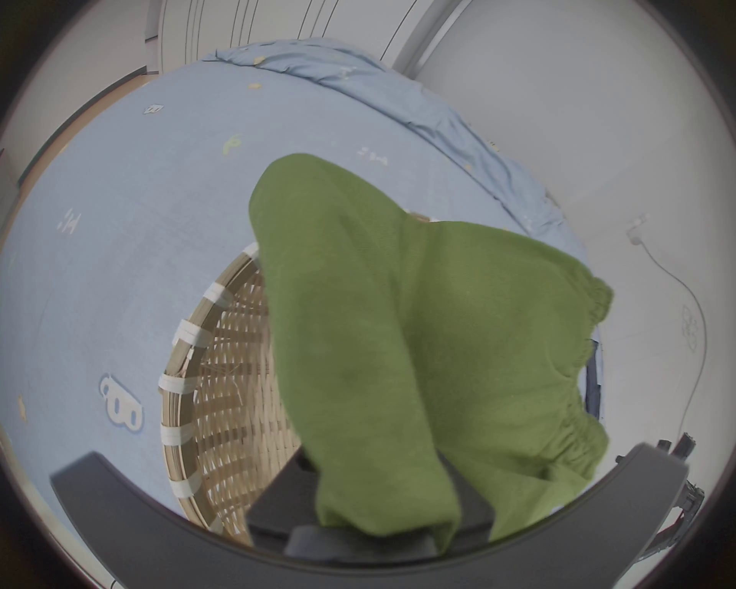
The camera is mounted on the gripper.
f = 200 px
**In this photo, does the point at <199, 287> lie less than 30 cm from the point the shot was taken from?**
yes

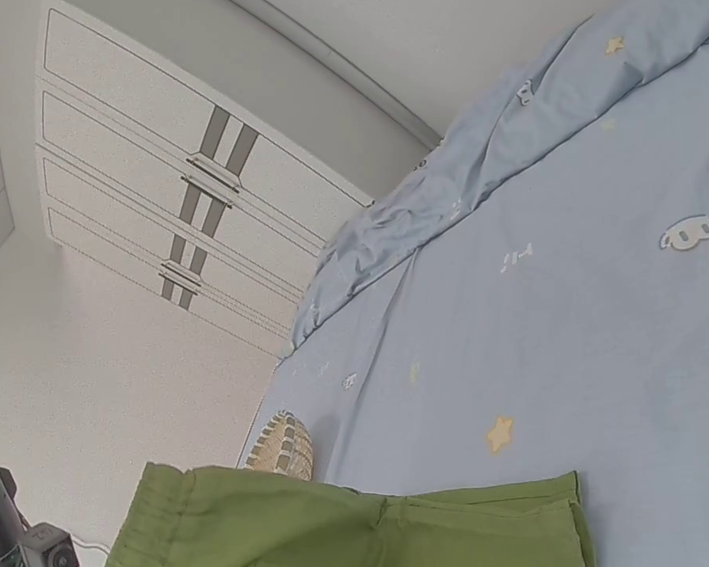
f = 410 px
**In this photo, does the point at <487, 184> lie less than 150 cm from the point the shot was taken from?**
yes

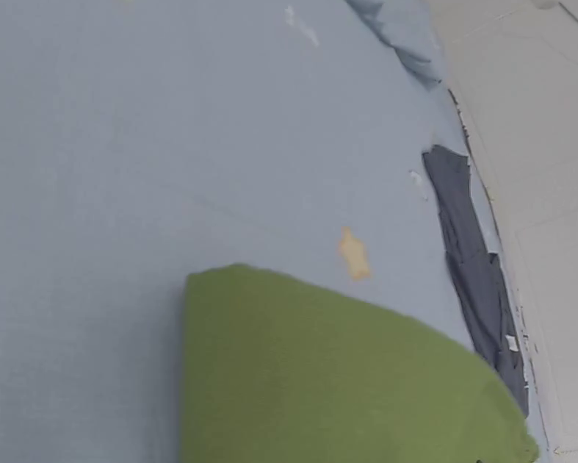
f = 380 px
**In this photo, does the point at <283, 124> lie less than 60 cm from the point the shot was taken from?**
yes

